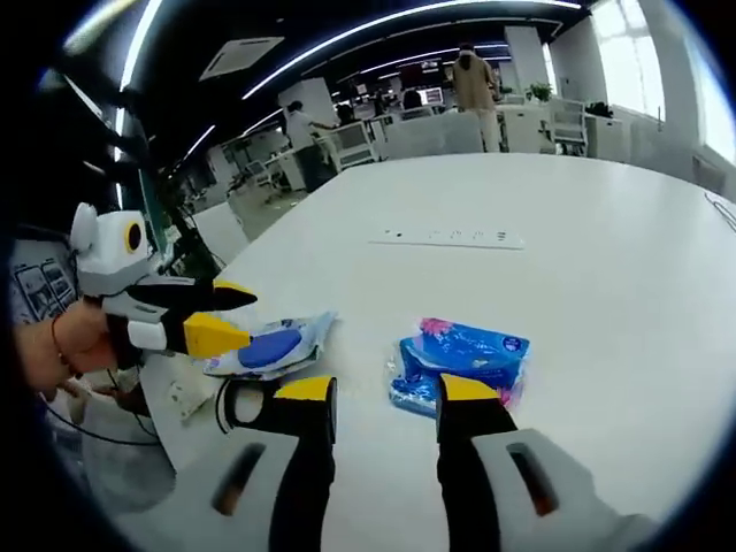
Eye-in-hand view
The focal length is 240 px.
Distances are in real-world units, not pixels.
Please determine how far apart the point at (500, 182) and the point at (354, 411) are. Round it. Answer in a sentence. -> The 3D distance between the point at (500, 182) and the point at (354, 411) comes to 61 cm.
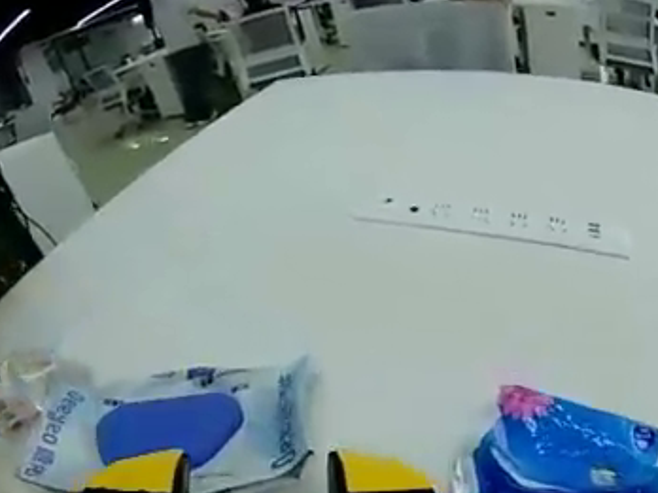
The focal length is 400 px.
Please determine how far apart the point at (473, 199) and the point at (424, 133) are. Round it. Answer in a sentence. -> The 3D distance between the point at (473, 199) and the point at (424, 133) comes to 20 cm.
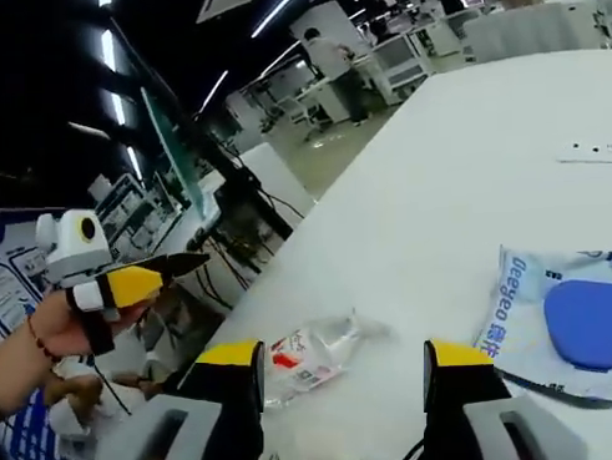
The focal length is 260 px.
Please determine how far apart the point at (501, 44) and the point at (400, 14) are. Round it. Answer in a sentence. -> The 3D distance between the point at (501, 44) and the point at (400, 14) comes to 259 cm.
